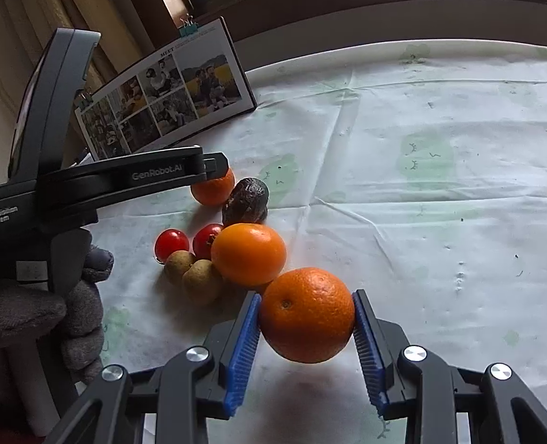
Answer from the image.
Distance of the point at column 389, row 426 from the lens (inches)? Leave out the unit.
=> 3.7
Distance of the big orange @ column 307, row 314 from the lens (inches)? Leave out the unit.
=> 3.9
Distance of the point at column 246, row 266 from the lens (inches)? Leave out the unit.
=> 6.1
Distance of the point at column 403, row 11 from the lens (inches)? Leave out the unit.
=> 18.8
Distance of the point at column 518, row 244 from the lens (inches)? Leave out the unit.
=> 4.6
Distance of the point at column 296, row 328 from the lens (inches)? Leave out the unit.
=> 3.9
